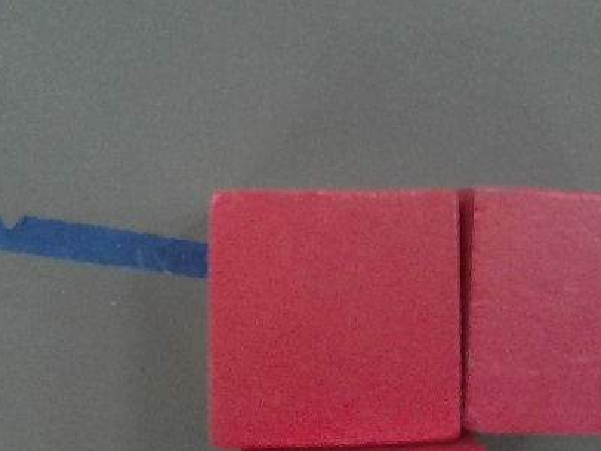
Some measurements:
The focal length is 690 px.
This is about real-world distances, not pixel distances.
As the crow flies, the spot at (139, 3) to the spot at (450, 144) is 0.094 metres.
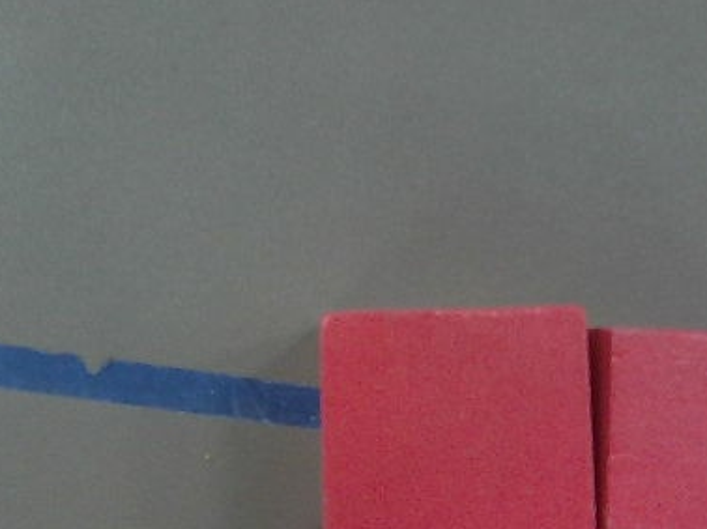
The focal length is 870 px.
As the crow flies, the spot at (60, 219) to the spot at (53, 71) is 0.037 metres.
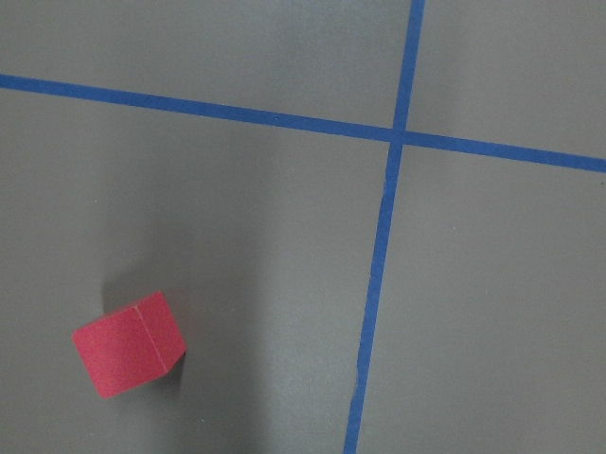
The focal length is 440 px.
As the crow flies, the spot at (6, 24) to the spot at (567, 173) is 0.442 metres.
